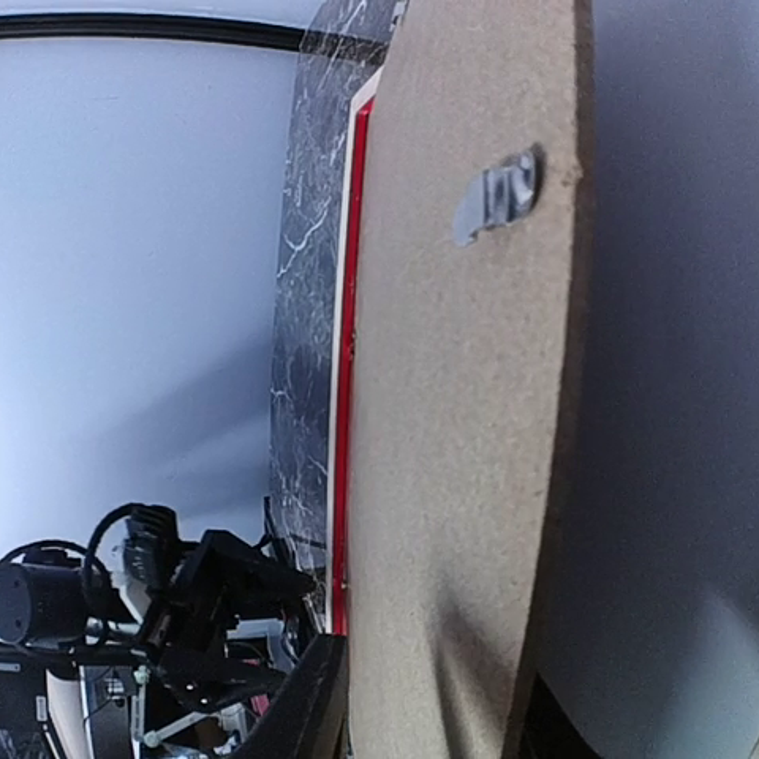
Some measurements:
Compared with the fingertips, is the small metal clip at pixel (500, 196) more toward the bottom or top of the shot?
top

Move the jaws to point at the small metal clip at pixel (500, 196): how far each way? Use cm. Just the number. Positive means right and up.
(1.2, 7.9)

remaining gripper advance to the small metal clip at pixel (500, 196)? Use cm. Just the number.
1.3

